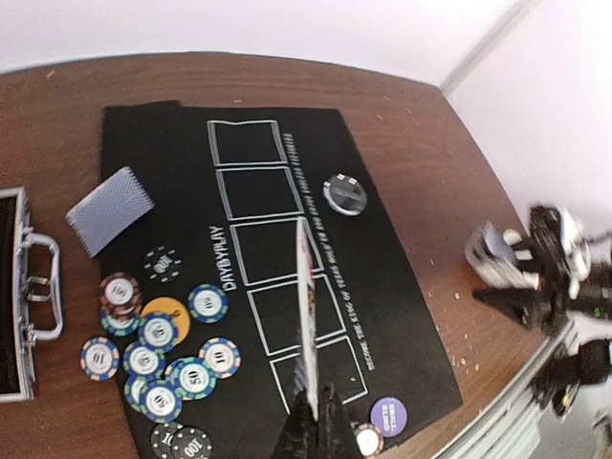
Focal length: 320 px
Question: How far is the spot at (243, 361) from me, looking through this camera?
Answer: 29.7 cm

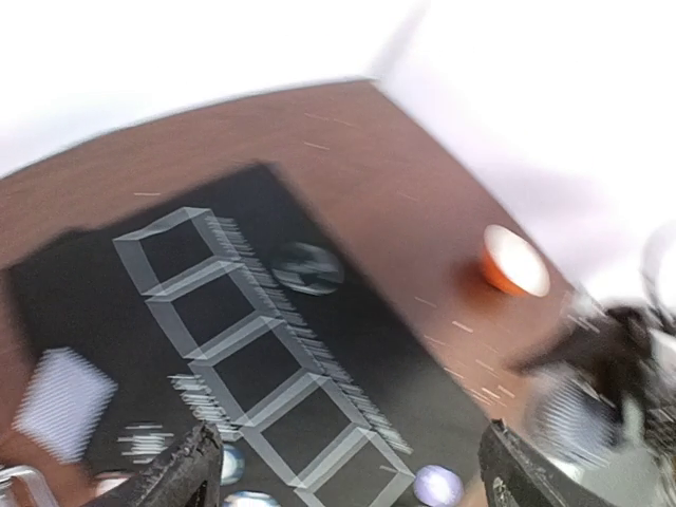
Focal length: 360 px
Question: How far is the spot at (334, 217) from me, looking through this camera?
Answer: 48.6 cm

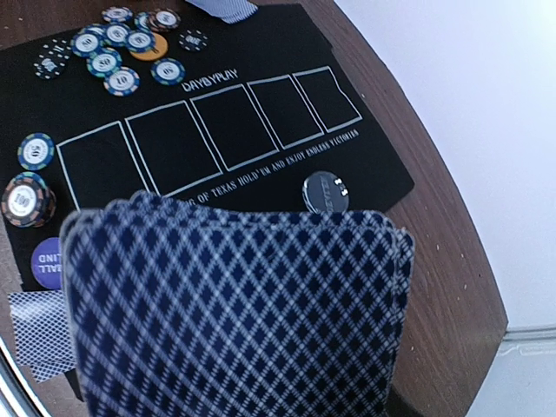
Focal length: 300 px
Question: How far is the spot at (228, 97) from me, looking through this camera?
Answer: 32.7 cm

